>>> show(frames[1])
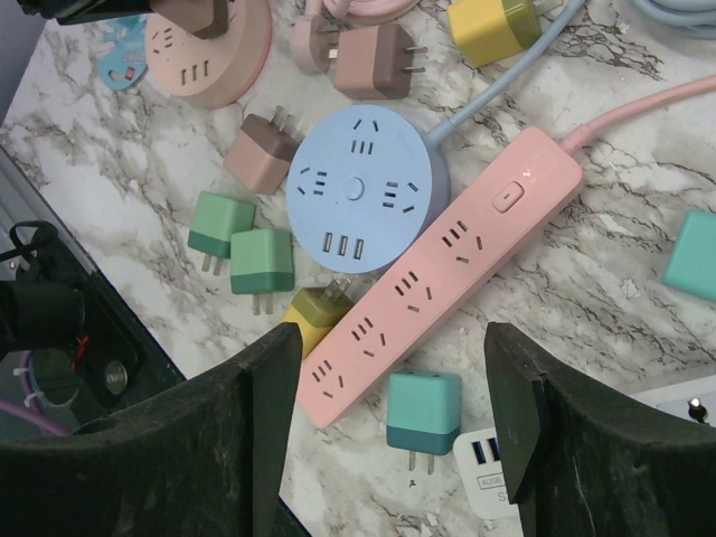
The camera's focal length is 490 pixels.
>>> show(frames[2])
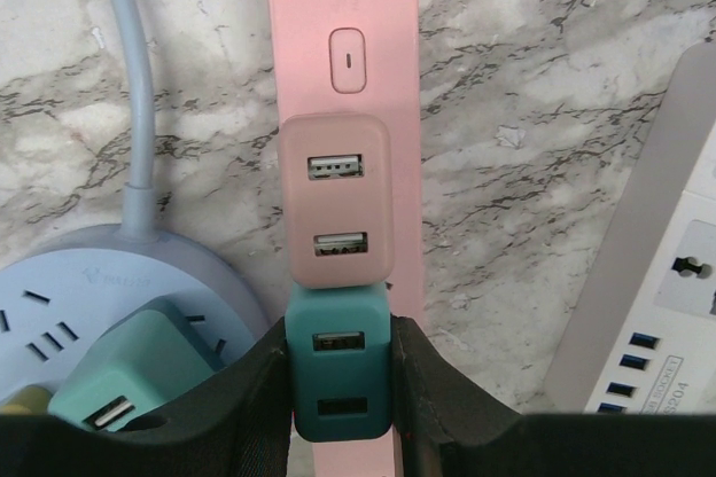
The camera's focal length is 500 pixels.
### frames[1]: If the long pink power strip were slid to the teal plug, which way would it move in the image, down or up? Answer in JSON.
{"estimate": "down"}

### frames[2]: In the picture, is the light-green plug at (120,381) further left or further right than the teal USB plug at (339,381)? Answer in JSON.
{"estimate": "left"}

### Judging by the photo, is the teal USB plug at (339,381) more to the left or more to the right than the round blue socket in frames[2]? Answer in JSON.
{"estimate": "right"}

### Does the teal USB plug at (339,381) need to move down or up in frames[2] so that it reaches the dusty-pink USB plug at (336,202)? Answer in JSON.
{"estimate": "up"}

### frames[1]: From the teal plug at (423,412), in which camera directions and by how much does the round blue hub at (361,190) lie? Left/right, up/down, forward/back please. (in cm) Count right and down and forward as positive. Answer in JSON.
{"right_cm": -3.9, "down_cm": -13.5, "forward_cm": 1.8}

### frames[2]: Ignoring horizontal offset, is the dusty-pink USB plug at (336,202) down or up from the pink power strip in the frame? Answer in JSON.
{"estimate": "down"}

